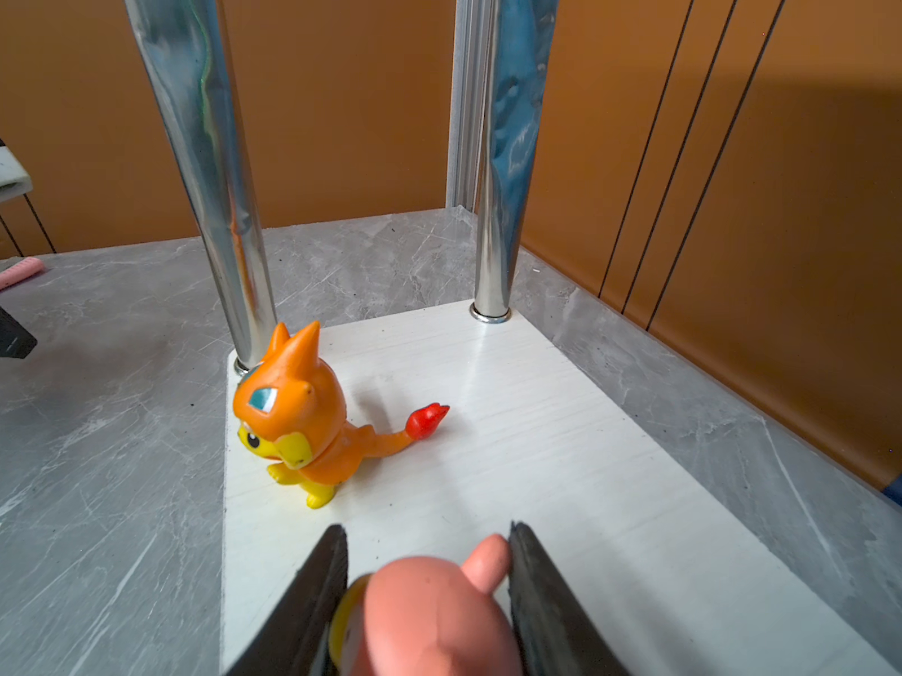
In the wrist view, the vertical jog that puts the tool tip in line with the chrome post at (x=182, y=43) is 11 cm up.
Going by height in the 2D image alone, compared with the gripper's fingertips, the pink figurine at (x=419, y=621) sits lower.
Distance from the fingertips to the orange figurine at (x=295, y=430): 6 cm.
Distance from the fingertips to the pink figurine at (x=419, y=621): 3 cm.
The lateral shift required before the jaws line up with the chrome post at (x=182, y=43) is 9 cm to the left.
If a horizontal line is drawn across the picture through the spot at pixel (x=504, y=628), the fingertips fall above it.
